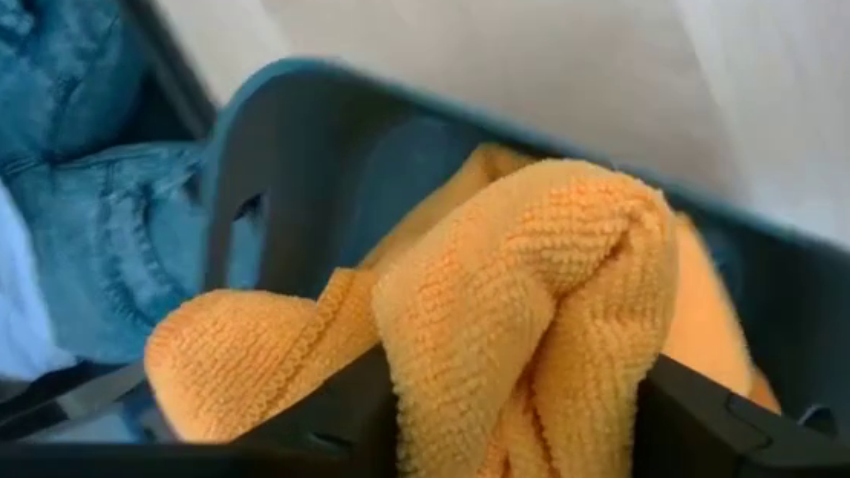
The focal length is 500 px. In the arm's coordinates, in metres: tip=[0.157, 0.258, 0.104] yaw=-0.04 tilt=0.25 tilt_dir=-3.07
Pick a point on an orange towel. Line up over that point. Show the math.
Orange towel: at (526, 331)
Where the gripper would land: (513, 340)
Gap right in the picture ≈ 0.006 m
Gap up in the picture ≈ 0.018 m
Picture right, in the arm's axes = (cos(yaw), sin(yaw)) = (cos(-0.04), sin(-0.04)) = (0.999, -0.040)
Picture up, in the arm's axes = (-sin(yaw), cos(yaw)) = (0.040, 0.999)
Move = gap right × picture right + gap up × picture up = 0.006 × (0.999, -0.040) + 0.018 × (0.040, 0.999) = (0.007, 0.018) m
Goal = tip + move = (0.157, 0.258) + (0.007, 0.018) = (0.164, 0.276) m
Length of the move = √(0.007² + 0.018²) = 0.019 m
Already lined up (within 0.02 m)? 0.019 < 0.02, so yes
